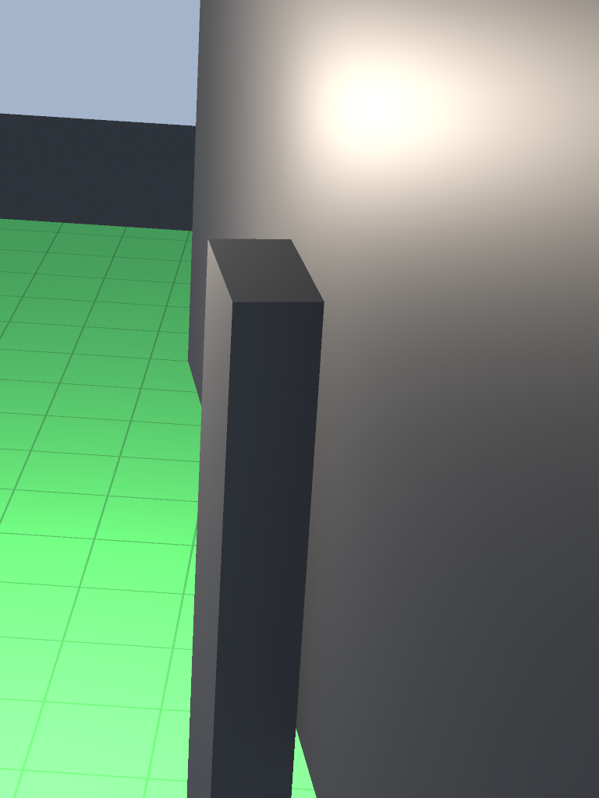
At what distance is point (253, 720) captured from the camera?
515 millimetres

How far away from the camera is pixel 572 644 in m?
0.275

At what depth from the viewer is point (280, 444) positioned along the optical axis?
48.0 centimetres

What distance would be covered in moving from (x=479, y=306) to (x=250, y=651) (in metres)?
0.208

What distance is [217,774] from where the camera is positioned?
0.520 m

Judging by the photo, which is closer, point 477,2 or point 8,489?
point 477,2

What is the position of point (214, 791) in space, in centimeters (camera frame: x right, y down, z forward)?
(-2.6, 11.9, 52.3)

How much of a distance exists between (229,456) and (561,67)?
22.3 centimetres

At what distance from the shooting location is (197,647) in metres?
0.551

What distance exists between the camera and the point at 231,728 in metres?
0.515

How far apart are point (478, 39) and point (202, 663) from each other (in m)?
0.271

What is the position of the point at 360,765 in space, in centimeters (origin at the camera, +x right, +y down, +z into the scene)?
(1.5, 9.2, 43.5)

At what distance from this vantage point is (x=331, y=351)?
0.465 m

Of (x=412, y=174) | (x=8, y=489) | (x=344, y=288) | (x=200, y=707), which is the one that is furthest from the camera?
(x=8, y=489)

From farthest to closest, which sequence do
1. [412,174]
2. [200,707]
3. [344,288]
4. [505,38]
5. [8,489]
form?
[8,489] > [200,707] > [344,288] > [412,174] > [505,38]

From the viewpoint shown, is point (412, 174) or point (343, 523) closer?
point (412, 174)

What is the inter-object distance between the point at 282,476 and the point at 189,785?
148 mm

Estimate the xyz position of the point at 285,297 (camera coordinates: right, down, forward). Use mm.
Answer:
(-4, -28, 467)

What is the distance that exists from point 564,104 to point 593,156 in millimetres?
17

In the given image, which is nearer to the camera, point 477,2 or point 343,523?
point 477,2

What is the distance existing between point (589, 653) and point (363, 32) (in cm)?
20.2

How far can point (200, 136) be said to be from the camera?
29.17 inches

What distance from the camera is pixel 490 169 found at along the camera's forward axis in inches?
12.41
